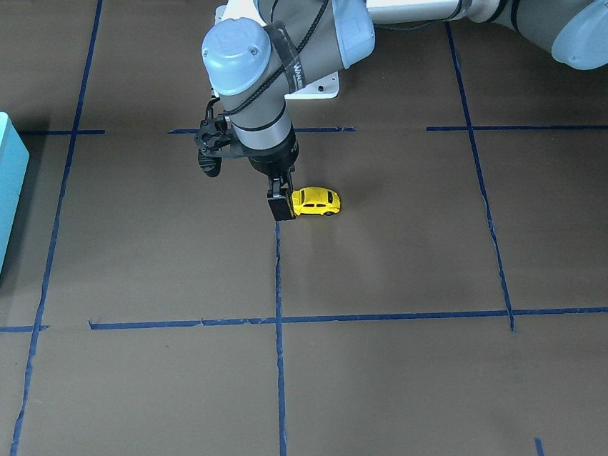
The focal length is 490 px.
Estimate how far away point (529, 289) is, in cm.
87.9
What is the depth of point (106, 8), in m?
1.111
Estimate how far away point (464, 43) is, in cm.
111.8
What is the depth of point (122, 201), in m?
0.915
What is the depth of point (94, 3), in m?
1.119
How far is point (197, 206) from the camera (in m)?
0.916
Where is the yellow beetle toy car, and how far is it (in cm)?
(305, 200), 89.4 cm
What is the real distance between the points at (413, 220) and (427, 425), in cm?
36.6
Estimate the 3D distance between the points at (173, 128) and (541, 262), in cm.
74.9
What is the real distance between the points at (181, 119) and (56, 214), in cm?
30.3
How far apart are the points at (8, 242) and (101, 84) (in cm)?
37.9
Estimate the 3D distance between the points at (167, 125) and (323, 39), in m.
0.532
